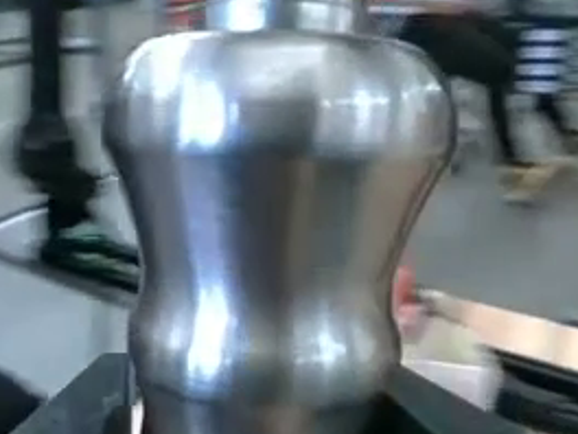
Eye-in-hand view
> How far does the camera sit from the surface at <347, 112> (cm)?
6.9 centimeters
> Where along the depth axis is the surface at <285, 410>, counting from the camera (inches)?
2.9 inches
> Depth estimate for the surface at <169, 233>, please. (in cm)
7.5 centimeters
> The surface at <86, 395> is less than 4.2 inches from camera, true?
yes
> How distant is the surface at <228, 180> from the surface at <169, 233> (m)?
0.010 meters
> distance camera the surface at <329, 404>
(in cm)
7.6 centimeters
